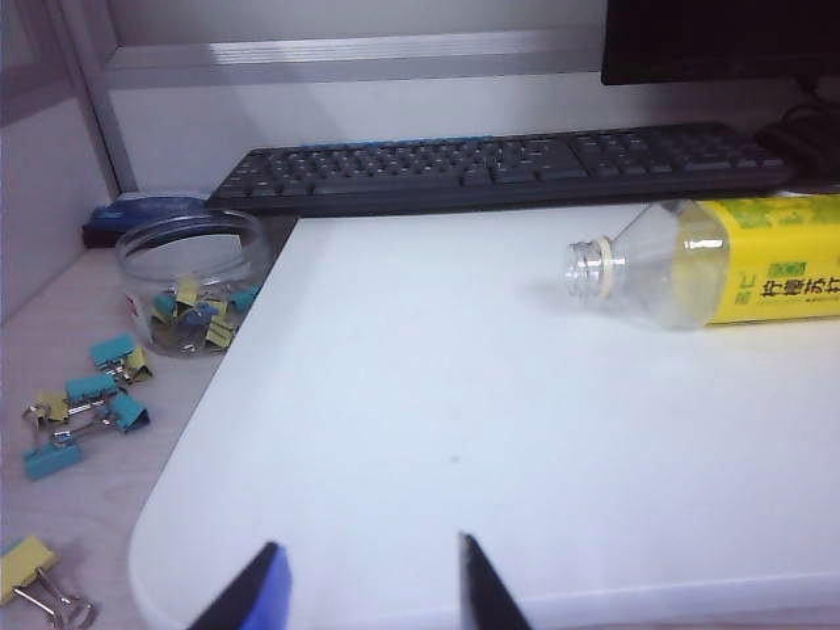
[request] What's the along-axis gap between the gripper tips and the dark keyboard at (675, 160)?
[reply] For the fingertips to be even with the dark keyboard at (675, 160), the arm must advance 39.9 centimeters.
[request] If I wanted my jaws lined up with the dark keyboard at (675, 160), how far would I slide sideways?
[reply] The arm's lateral step to align the jaws with the dark keyboard at (675, 160) is 19.3 centimeters to the right.
